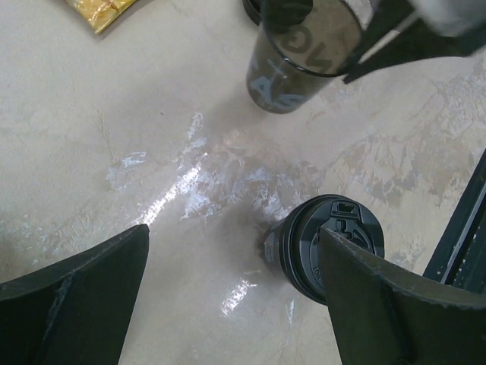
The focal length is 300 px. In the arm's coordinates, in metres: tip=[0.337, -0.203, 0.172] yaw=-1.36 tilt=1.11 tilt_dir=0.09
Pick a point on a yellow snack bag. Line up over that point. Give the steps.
Yellow snack bag: at (99, 13)
Where the gripper would land: (199, 248)
Error right in the image ≈ -0.115 m
Error up in the image ≈ 0.231 m
Image right, in the arm's axes = (cos(yaw), sin(yaw)) = (cos(-1.36), sin(-1.36)) = (0.209, -0.978)
Image up, in the arm's axes = (-sin(yaw), cos(yaw)) = (0.978, 0.209)
Move = error right × image right + error up × image up = -0.115 × (0.209, -0.978) + 0.231 × (0.978, 0.209) = (0.202, 0.161) m
Target = tip + move = (0.337, -0.203) + (0.202, 0.161) = (0.539, -0.042) m
Distance to move = √(0.202² + 0.161²) = 0.258 m
Lined up before the move (within 0.02 m)? 0.258 ≥ 0.02, so no
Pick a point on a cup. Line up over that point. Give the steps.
Cup: at (307, 37)
Where the gripper would land: (199, 248)
Error right in the image ≈ 0.086 m
Error up in the image ≈ 0.194 m
Image right, in the arm's axes = (cos(yaw), sin(yaw)) = (cos(-1.36), sin(-1.36)) = (0.209, -0.978)
Image up, in the arm's axes = (-sin(yaw), cos(yaw)) = (0.978, 0.209)
Move = error right × image right + error up × image up = 0.086 × (0.209, -0.978) + 0.194 × (0.978, 0.209) = (0.208, -0.044) m
Target = tip + move = (0.337, -0.203) + (0.208, -0.044) = (0.545, -0.247) m
Distance to move = √(0.208² + (-0.044)²) = 0.213 m
Lined up before the move (within 0.02 m)? 0.213 ≥ 0.02, so no
